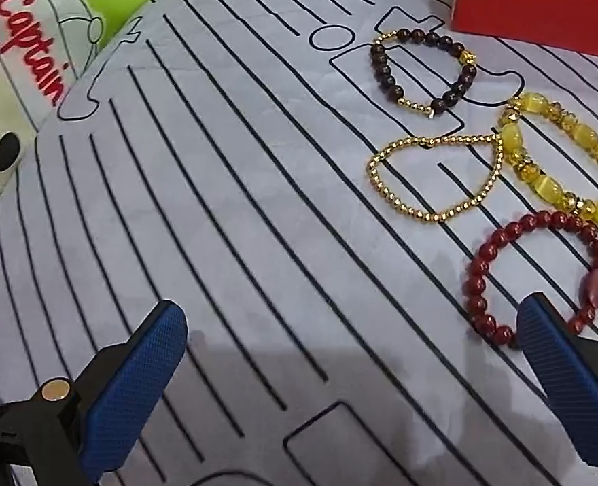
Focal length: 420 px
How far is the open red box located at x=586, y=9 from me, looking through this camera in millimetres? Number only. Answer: 161
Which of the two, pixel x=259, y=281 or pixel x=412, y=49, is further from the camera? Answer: pixel x=412, y=49
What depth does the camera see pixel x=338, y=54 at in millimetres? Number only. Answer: 208
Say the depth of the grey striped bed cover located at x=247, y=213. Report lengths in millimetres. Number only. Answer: 176
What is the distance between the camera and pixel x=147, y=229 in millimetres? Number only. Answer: 179
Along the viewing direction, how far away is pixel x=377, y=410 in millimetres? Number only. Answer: 137
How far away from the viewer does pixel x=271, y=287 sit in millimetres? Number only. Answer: 162
